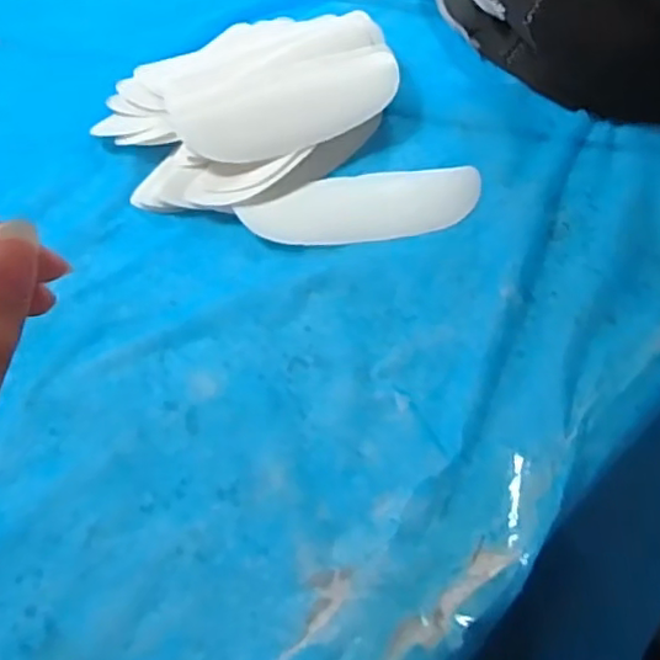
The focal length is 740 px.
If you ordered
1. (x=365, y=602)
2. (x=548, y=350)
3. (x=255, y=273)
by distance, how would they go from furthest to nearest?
(x=255, y=273), (x=548, y=350), (x=365, y=602)

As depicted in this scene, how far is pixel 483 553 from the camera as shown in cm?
38.7

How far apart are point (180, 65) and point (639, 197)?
363 mm

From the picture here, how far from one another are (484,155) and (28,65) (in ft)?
1.289

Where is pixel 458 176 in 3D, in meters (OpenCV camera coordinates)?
(0.092, -0.110, 0.511)

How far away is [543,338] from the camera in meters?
0.439

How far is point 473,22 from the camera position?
597mm

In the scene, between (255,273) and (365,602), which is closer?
(365,602)

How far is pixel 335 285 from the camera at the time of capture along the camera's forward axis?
47.0cm

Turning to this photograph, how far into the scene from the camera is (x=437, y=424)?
41.6 cm

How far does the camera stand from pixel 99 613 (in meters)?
0.387

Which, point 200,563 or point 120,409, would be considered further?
point 120,409

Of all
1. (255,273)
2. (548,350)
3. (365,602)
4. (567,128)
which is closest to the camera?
(365,602)

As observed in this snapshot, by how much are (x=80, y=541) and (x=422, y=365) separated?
0.203 metres

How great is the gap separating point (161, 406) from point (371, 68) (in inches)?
11.49

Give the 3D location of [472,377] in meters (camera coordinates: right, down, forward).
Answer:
(0.082, 0.024, 0.428)

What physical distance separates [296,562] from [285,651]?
0.038 meters

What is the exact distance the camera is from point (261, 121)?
0.525m

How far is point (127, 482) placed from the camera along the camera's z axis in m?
0.420

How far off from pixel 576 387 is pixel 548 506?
0.225ft

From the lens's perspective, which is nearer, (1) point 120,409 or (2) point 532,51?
(1) point 120,409

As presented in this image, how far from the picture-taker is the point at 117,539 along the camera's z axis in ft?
1.328

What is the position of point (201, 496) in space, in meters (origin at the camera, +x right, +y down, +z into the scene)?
(-0.067, 0.085, 0.414)
